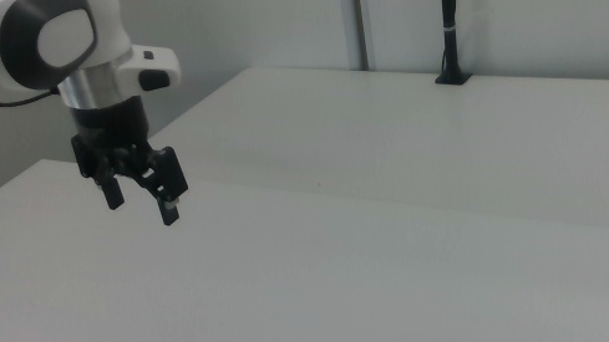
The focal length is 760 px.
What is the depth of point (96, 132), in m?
0.843
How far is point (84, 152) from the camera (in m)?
0.921
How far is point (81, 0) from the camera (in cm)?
73.5
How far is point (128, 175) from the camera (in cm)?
90.5
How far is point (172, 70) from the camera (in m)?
0.830
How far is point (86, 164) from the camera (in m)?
0.934
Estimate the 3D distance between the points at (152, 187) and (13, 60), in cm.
24.0
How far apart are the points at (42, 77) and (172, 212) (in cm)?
24.8
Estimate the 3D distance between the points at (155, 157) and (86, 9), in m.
0.183
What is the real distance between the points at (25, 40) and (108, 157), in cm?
22.5
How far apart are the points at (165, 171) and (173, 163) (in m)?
0.016
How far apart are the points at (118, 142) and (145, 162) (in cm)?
4.0
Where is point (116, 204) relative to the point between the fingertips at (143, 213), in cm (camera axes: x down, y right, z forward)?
-1.2, -3.9, 1.5
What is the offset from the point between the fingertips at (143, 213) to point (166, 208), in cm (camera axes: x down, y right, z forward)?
-0.5, 3.9, -4.2
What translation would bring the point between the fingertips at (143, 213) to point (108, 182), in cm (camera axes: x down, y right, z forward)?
-3.9, -4.3, -0.4
